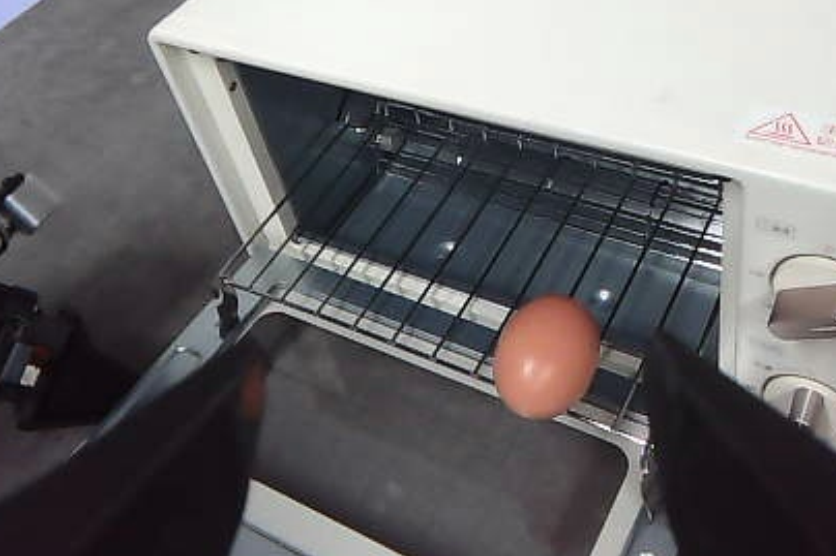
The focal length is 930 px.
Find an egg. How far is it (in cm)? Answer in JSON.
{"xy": [547, 352], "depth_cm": 41.4}
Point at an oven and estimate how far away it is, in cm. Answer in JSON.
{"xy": [671, 102], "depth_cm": 36.3}
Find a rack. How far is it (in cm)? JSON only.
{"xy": [419, 222], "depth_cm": 59.5}
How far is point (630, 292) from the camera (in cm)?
52.1
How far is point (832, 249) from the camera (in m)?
0.33
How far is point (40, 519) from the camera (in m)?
0.08
